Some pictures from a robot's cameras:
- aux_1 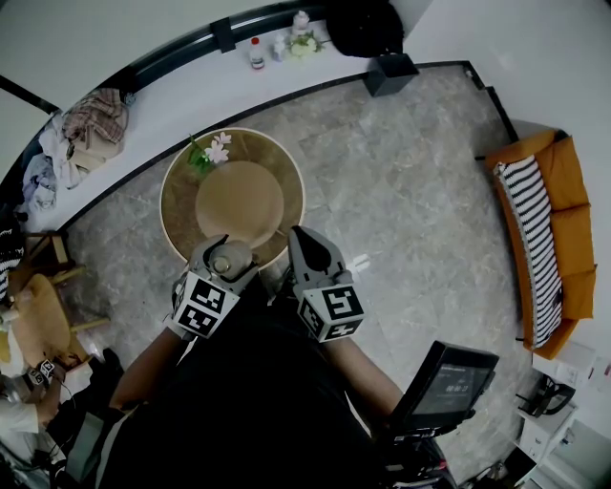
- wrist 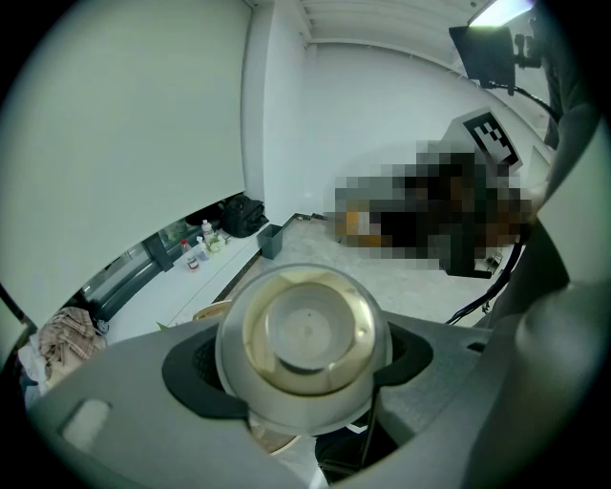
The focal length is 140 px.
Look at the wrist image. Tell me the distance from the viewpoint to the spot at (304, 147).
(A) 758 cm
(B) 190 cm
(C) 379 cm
(B) 190 cm
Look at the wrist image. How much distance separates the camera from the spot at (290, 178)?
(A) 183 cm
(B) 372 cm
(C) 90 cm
(A) 183 cm
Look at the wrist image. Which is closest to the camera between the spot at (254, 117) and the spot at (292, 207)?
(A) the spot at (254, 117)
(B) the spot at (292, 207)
(A) the spot at (254, 117)
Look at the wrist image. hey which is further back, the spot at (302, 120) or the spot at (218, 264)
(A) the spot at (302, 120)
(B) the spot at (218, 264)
(A) the spot at (302, 120)
